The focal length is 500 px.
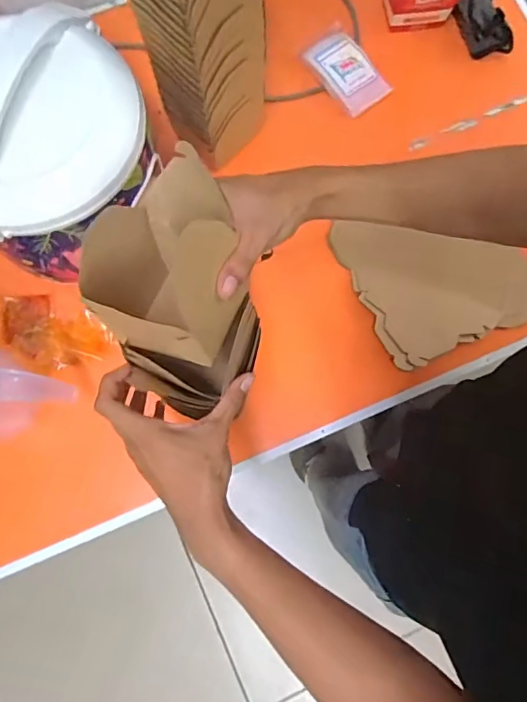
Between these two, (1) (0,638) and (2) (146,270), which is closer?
(2) (146,270)

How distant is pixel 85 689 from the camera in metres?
1.38

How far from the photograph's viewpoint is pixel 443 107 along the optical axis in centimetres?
77.1

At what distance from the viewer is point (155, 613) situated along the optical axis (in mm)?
1536

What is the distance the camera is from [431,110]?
769 mm

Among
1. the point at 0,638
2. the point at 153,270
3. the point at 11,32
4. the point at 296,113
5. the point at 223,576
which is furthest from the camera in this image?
the point at 0,638

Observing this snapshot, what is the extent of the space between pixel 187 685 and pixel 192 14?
1.64 meters

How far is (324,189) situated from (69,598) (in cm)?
145.8

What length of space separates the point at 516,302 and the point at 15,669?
1486mm

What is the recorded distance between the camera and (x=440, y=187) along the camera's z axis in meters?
0.43

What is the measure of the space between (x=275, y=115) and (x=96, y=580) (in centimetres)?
138.2

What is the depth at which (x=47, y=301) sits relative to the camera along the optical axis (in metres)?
0.70

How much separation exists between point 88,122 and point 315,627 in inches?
20.00

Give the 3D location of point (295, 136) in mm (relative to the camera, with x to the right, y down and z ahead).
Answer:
(50, -333, 770)

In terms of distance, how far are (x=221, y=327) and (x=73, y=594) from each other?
1373mm

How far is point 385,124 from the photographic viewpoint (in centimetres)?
76.9

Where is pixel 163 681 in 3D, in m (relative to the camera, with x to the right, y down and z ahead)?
(-0.288, 0.946, 1.457)

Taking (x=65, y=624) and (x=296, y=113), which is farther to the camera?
(x=65, y=624)

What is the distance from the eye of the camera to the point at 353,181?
1.438 ft

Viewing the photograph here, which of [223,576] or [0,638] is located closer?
[223,576]

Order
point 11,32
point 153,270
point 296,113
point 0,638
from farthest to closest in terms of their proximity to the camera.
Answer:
1. point 0,638
2. point 296,113
3. point 11,32
4. point 153,270

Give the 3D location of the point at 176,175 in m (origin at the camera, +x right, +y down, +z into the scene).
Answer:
(-0.073, -0.147, 0.417)

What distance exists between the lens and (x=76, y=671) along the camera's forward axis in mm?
1387
